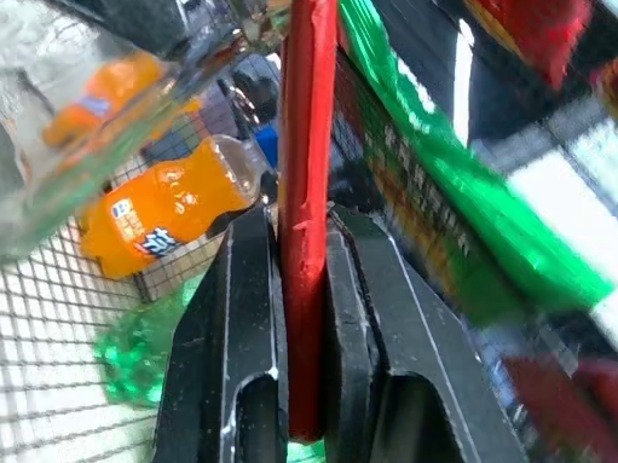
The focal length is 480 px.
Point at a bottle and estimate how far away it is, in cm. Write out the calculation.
Position in the image: (169, 204)
Endpoints: (87, 254), (259, 151)
Apparent size = sqrt((259 - 87)^2 + (254 - 151)^2) = 200 px
Actual size: about 14.1 cm
Distance = focal length * actual size / apparent size = 480 * 14.1 / 200 = 33.8 cm
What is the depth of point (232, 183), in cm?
32.7
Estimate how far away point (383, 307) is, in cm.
6.4
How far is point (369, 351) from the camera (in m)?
0.061
